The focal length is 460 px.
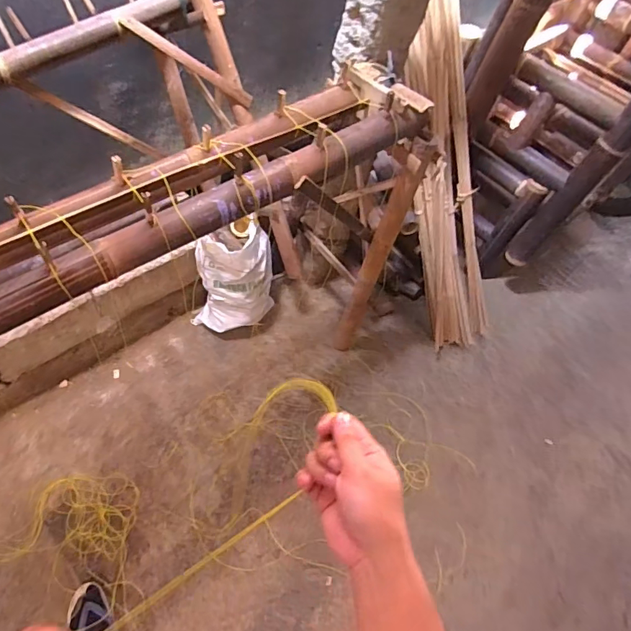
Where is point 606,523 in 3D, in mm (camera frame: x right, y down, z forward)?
(888, 655, 1599)

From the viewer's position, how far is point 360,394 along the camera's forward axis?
5.646ft

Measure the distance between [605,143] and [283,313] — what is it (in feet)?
3.566

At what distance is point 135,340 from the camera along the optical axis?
1.591 meters

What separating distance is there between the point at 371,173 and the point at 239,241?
63.1 cm

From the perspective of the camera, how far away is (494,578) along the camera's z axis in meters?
1.436

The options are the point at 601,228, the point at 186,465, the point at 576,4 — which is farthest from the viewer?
the point at 601,228

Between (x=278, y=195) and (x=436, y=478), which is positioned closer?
(x=278, y=195)

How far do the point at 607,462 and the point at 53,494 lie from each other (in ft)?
5.884

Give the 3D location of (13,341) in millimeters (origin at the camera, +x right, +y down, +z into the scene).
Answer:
(-884, 77, 1224)

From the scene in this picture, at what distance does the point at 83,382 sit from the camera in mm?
1482

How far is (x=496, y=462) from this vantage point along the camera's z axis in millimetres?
1599

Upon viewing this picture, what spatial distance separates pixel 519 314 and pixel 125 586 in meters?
1.665

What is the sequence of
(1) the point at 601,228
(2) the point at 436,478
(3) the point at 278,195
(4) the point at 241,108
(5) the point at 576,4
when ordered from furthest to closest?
(1) the point at 601,228 → (5) the point at 576,4 → (2) the point at 436,478 → (4) the point at 241,108 → (3) the point at 278,195

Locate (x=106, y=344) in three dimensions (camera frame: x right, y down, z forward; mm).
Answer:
(-735, 103, 1512)

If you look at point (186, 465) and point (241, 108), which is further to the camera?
point (186, 465)

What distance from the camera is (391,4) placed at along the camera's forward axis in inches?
42.70

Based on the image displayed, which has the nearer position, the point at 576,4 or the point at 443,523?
the point at 443,523

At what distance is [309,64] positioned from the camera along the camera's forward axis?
185.0 cm

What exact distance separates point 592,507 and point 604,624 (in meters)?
0.325

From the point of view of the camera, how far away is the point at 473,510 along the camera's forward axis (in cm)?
153.0

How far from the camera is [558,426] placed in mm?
1721

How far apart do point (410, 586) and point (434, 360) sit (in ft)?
4.551
